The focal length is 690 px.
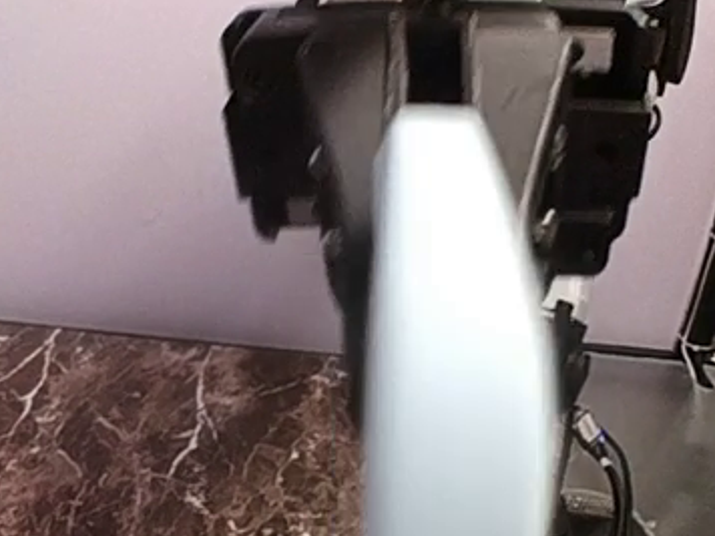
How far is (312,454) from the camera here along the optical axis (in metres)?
0.540

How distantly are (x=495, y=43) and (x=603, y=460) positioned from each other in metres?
0.464

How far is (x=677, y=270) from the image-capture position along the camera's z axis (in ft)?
2.300

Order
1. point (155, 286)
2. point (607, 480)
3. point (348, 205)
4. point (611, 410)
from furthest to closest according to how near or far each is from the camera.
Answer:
point (155, 286), point (611, 410), point (607, 480), point (348, 205)

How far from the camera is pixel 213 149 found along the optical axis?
683mm

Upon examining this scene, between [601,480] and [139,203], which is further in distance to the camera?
[139,203]

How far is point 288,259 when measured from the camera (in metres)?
0.724

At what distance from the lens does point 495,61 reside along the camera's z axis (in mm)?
129

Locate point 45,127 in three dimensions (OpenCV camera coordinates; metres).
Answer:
(-0.336, -0.157, 0.687)

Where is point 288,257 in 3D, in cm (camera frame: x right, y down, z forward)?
(-7.3, -1.1, 72.3)

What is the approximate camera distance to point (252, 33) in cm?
14.7

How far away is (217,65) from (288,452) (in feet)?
1.226

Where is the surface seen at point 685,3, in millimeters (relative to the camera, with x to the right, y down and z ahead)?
(225, -193, 425)

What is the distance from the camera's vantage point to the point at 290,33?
0.144 m

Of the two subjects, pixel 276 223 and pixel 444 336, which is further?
pixel 276 223

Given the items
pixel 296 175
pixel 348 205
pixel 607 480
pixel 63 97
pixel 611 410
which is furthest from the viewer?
pixel 63 97

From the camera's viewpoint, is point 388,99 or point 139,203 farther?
point 139,203

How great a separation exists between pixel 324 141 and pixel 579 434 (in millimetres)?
505

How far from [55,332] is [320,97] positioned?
0.642m

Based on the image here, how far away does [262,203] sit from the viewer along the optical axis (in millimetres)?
182

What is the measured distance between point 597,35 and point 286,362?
552mm

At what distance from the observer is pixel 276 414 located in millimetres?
586

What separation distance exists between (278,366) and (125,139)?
11.20 inches
